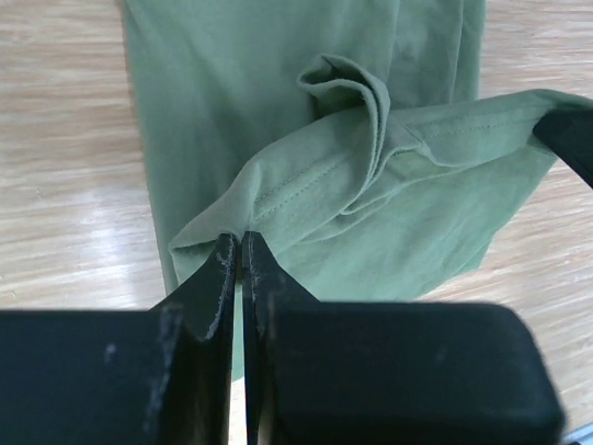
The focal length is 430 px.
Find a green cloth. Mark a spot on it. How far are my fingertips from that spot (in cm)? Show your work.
Where the fingertips would meet: at (242, 237), depth ≈ 14.9 cm
Green cloth: at (306, 49), depth ≈ 22.9 cm
Forward = object depth − fingertip depth = 22.9 − 14.9 = 8.0 cm
Right of the fingertips ≈ 3.2 cm
Down from the fingertips ≈ -9.0 cm
Straight-line distance = √(forward² + right² + down²) = √(8.0² + 3.2² + (-9.0)²) = 12.5 cm
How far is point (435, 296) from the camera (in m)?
0.319
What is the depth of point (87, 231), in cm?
21.6
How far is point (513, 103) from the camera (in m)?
0.194
